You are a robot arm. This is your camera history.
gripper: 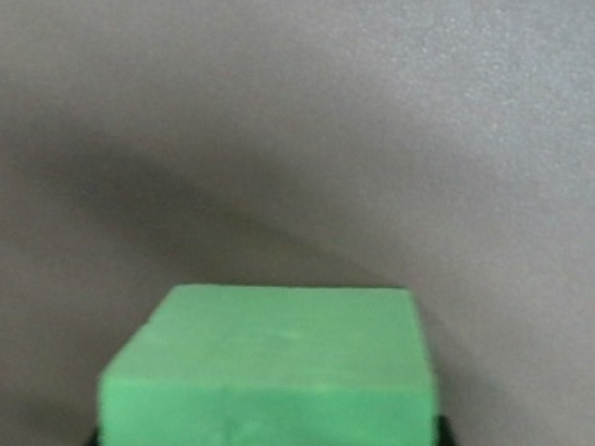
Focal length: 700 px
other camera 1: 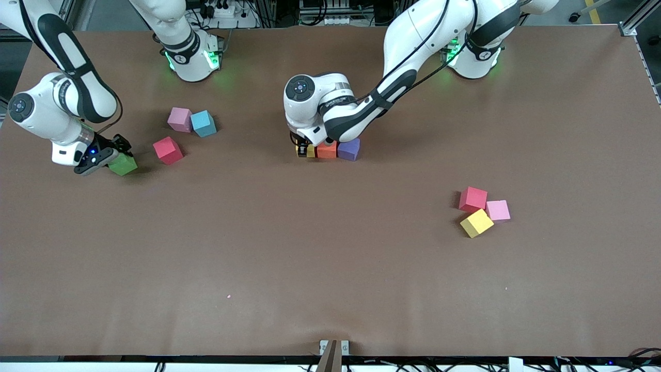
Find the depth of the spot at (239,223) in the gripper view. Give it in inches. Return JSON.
{"result_in": 6.8}

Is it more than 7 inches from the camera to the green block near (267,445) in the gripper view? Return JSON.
{"result": false}

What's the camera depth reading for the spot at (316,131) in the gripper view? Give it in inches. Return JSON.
{"result_in": 6.5}

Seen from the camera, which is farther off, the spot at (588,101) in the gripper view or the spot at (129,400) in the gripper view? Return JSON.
{"result": "spot at (588,101) in the gripper view"}

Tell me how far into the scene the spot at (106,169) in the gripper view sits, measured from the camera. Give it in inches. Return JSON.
{"result_in": 6.8}

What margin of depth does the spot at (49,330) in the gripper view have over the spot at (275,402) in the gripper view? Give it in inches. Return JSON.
{"result_in": 2.5}

